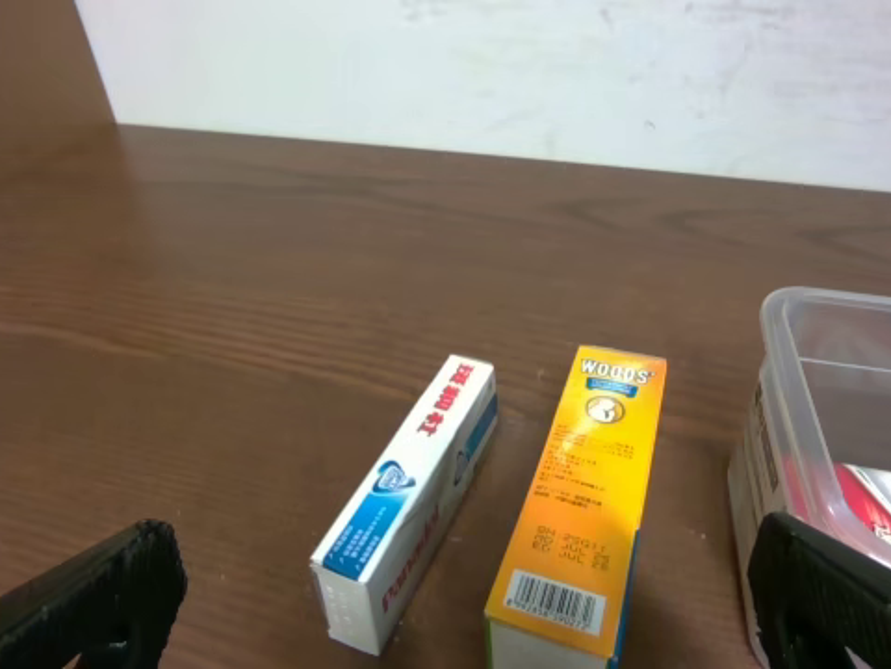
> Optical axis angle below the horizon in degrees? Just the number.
39
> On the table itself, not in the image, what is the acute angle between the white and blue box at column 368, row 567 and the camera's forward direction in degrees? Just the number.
26
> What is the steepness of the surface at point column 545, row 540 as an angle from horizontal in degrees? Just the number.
4
